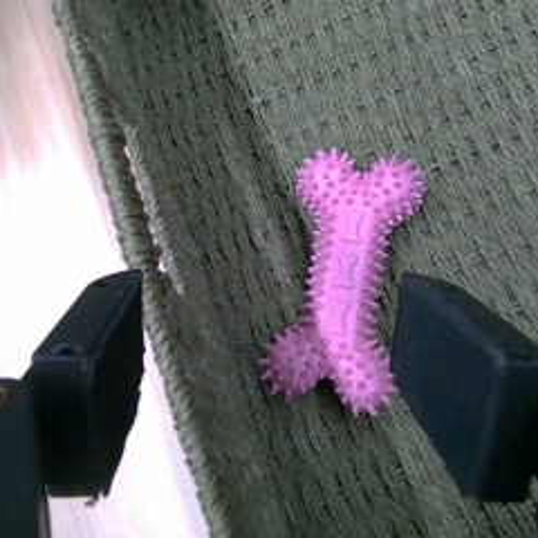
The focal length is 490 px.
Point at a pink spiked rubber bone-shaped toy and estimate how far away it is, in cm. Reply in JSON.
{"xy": [359, 202], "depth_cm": 21.6}
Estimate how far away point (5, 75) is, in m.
0.32
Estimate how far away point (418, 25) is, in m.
0.26
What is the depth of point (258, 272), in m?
0.25
